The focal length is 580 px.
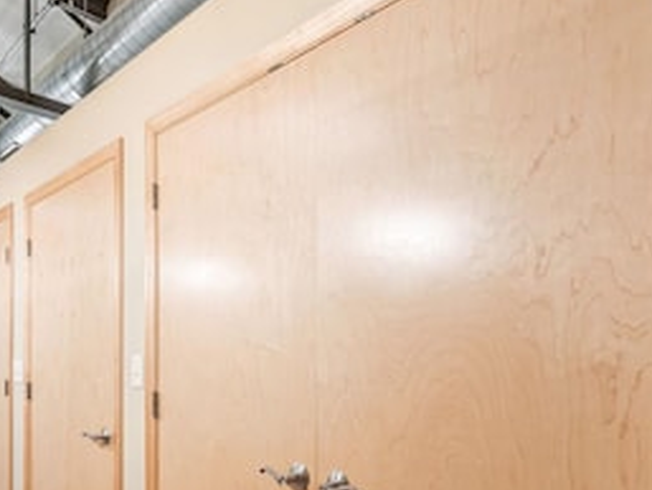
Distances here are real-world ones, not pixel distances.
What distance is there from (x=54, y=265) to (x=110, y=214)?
24.9 inches

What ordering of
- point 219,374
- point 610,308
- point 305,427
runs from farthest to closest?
1. point 219,374
2. point 305,427
3. point 610,308

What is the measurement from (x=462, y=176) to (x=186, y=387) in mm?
1190

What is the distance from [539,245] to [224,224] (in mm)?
1027

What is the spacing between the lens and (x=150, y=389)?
209 cm

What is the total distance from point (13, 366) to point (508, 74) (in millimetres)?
3087

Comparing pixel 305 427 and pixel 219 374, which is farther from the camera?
pixel 219 374

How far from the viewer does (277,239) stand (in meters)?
1.73

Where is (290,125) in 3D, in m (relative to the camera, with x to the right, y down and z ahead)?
(-0.12, -0.32, 1.76)

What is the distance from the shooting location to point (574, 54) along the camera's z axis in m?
1.23

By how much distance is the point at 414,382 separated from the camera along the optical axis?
4.40 ft

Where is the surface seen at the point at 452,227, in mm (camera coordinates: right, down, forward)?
(267, -21, 1335)

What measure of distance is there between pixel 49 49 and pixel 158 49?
1980 mm

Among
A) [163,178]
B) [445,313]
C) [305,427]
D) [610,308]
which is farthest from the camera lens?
[163,178]

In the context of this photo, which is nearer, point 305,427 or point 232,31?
point 305,427

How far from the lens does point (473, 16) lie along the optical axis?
1393mm

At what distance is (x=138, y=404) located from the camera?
218cm

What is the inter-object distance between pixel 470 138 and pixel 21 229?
2.81 meters

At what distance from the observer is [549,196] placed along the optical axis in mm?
1209

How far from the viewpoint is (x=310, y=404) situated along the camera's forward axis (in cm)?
156

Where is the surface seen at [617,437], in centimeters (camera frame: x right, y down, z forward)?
(52, 36, 105)

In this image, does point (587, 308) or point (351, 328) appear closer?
point (587, 308)

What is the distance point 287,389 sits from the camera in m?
1.62
